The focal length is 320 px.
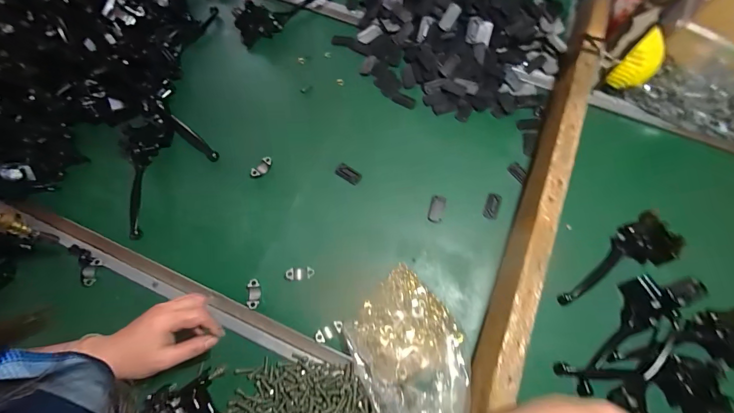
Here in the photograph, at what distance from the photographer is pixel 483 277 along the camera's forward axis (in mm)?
521

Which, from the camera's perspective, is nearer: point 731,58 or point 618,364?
point 618,364

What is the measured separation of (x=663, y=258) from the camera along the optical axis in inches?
20.53

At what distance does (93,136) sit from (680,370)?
1033 millimetres

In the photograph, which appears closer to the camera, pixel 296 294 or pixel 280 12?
pixel 296 294

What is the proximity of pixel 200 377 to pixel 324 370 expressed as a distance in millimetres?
179

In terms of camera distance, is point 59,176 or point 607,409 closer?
point 607,409

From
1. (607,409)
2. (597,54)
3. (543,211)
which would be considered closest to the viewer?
(607,409)

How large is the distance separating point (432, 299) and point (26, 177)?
70.0cm

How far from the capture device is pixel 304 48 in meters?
0.688

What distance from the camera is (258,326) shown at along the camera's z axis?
0.491m

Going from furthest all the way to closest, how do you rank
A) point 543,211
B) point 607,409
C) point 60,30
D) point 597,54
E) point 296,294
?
point 60,30
point 597,54
point 296,294
point 543,211
point 607,409

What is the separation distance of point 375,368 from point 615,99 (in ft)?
2.265

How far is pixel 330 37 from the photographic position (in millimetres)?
701

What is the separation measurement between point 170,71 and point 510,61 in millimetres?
685

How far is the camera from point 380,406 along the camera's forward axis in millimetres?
433

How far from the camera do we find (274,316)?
0.498 metres

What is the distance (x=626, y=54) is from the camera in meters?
0.555

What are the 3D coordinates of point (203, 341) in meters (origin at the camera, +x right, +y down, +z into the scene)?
(-0.190, 0.157, 0.372)

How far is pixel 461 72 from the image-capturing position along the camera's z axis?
64.0 centimetres

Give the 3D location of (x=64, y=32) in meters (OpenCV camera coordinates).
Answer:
(-0.613, -0.353, 0.651)

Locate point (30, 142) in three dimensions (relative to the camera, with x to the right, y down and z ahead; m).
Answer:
(-0.579, -0.111, 0.553)

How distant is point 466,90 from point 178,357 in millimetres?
634
